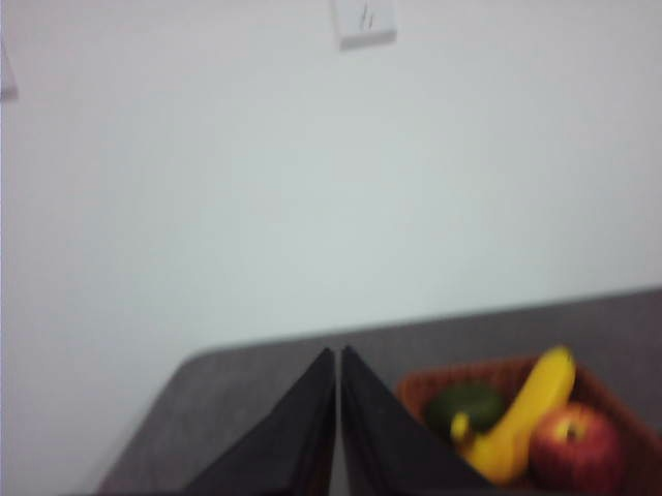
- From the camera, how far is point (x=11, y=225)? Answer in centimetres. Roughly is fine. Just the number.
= 71
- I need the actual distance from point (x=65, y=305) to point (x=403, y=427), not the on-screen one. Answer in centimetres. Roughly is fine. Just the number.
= 80
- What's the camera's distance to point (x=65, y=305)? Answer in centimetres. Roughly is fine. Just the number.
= 75
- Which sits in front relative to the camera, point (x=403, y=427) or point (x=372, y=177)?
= point (x=403, y=427)
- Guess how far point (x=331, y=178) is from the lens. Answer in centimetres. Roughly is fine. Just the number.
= 72
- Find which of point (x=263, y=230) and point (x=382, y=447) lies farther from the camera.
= point (x=263, y=230)
